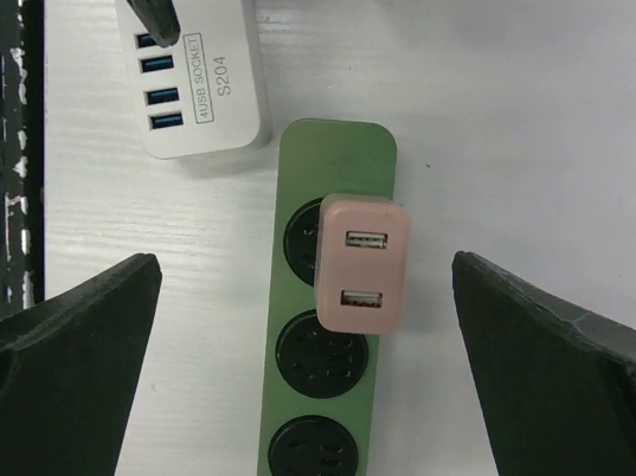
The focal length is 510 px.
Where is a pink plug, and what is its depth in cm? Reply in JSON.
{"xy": [361, 262], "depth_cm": 15.2}
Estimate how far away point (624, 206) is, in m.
0.223
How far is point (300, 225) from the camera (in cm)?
19.7
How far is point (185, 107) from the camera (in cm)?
19.5
